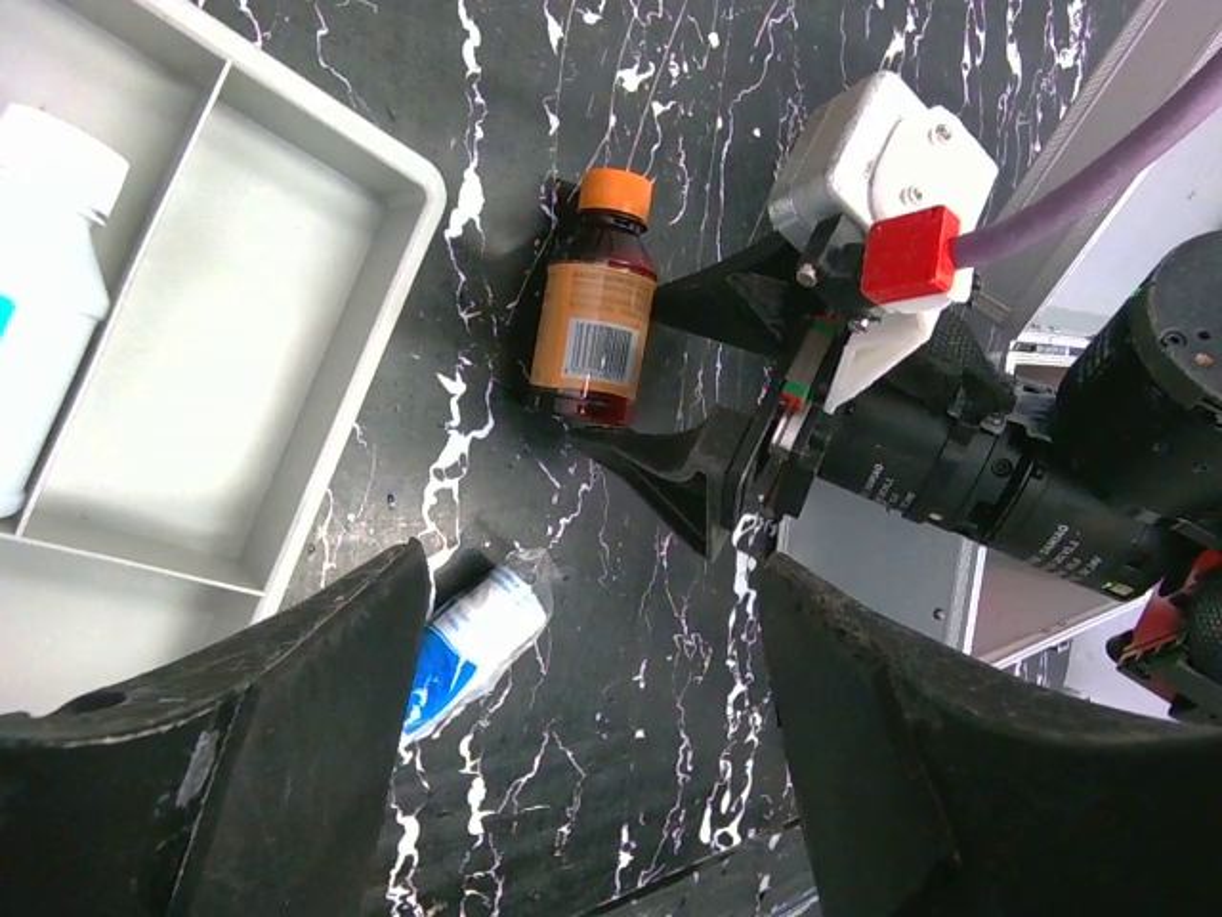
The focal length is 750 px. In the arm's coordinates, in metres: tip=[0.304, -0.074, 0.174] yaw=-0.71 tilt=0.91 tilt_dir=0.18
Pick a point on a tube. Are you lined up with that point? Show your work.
Tube: pixel (468, 631)
Going straight down, the gripper lands at: (322, 445)
Error right in the picture ≈ 0.041 m
Error up in the picture ≈ -0.073 m
Picture right, in the arm's axes = (cos(yaw), sin(yaw)) = (cos(-0.71), sin(-0.71)) = (0.758, -0.652)
Picture up, in the arm's axes = (-sin(yaw), cos(yaw)) = (0.652, 0.758)
Move = error right × picture right + error up × picture up = 0.041 × (0.758, -0.652) + (-0.073) × (0.652, 0.758) = (-0.017, -0.082) m
New position = tip + move = (0.304, -0.074) + (-0.017, -0.082) = (0.287, -0.156) m
Length of the move = √((-0.017)² + (-0.082)²) = 0.084 m
Lined up (within 0.02 m)? 0.084 ≥ 0.02, so no
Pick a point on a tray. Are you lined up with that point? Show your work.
Tray: pixel (249, 344)
Going straight down, the gripper lands at: (322, 445)
Error right in the picture ≈ -0.021 m
Error up in the picture ≈ 0.037 m
Picture right, in the arm's axes = (cos(yaw), sin(yaw)) = (cos(-0.71), sin(-0.71)) = (0.758, -0.652)
Picture up, in the arm's axes = (-sin(yaw), cos(yaw)) = (0.652, 0.758)
Move = error right × picture right + error up × picture up = -0.021 × (0.758, -0.652) + 0.037 × (0.652, 0.758) = (0.008, 0.042) m
New position = tip + move = (0.304, -0.074) + (0.008, 0.042) = (0.312, -0.032) m
Length of the move = √(0.008² + 0.042²) = 0.043 m
Lined up (within 0.02 m)? 0.043 ≥ 0.02, so no
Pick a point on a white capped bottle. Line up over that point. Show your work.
White capped bottle: pixel (48, 268)
Going straight down, the gripper lands at: (322, 445)
Error right in the picture ≈ -0.076 m
Error up in the picture ≈ 0.059 m
Picture right, in the arm's axes = (cos(yaw), sin(yaw)) = (cos(-0.71), sin(-0.71)) = (0.758, -0.652)
Picture up, in the arm's axes = (-sin(yaw), cos(yaw)) = (0.652, 0.758)
Move = error right × picture right + error up × picture up = -0.076 × (0.758, -0.652) + 0.059 × (0.652, 0.758) = (-0.019, 0.094) m
New position = tip + move = (0.304, -0.074) + (-0.019, 0.094) = (0.285, 0.020) m
Length of the move = √((-0.019)² + 0.094²) = 0.096 m
Lined up to begin with (within 0.02 m)? 0.096 ≥ 0.02, so no
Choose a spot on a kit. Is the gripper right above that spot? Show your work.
Kit: pixel (1003, 583)
Going straight down, the gripper lands at: (322, 445)
Error right in the picture ≈ 0.343 m
Error up in the picture ≈ -0.106 m
Picture right, in the arm's axes = (cos(yaw), sin(yaw)) = (cos(-0.71), sin(-0.71)) = (0.758, -0.652)
Picture up, in the arm's axes = (-sin(yaw), cos(yaw)) = (0.652, 0.758)
Move = error right × picture right + error up × picture up = 0.343 × (0.758, -0.652) + (-0.106) × (0.652, 0.758) = (0.191, -0.304) m
New position = tip + move = (0.304, -0.074) + (0.191, -0.304) = (0.495, -0.378) m
Length of the move = √(0.191² + (-0.304)²) = 0.359 m
Lined up (within 0.02 m)? 0.359 ≥ 0.02, so no
